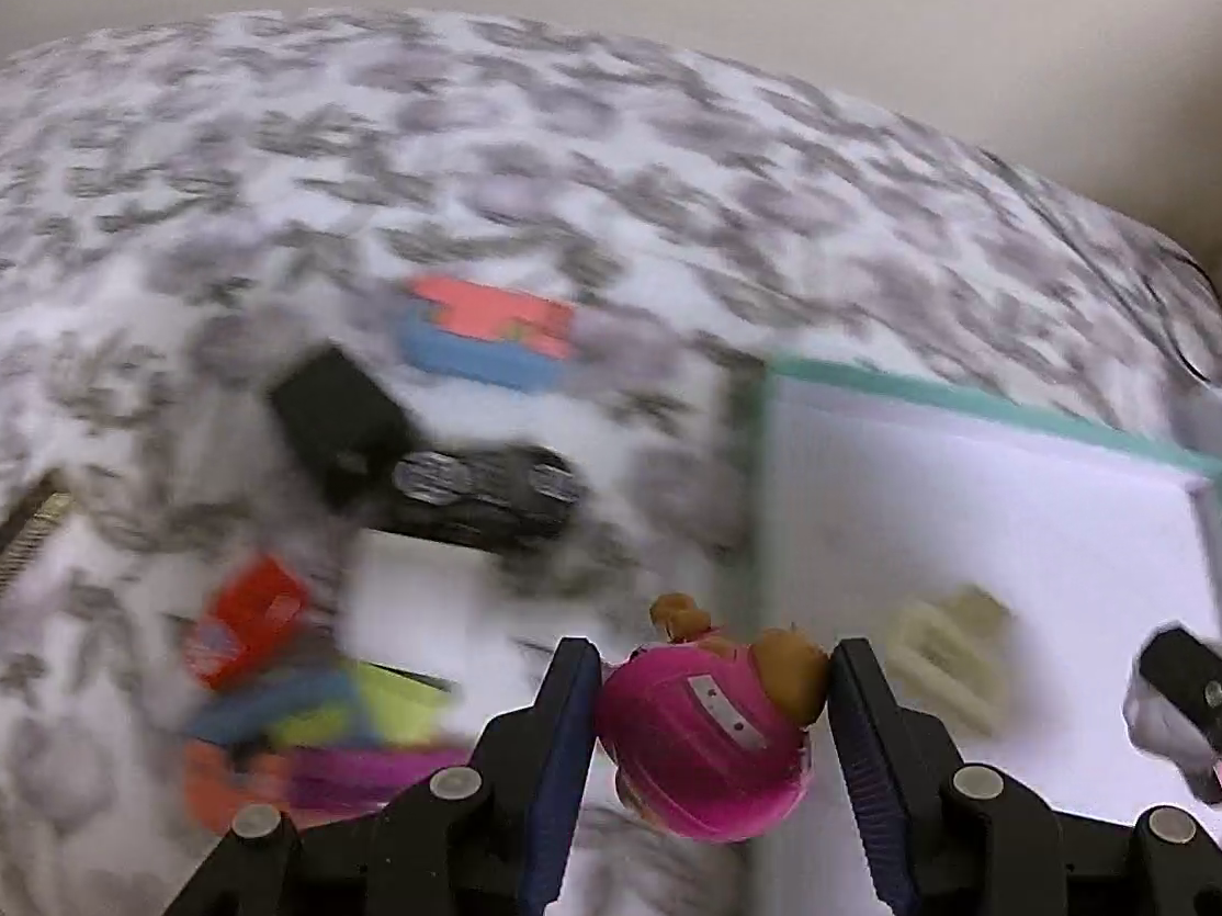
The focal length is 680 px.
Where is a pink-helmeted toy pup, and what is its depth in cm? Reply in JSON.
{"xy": [701, 724], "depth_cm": 10.4}
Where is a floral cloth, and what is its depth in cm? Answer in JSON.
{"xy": [366, 159], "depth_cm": 30.2}
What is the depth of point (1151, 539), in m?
0.31
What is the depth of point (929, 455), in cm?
29.2
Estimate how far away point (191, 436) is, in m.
0.22
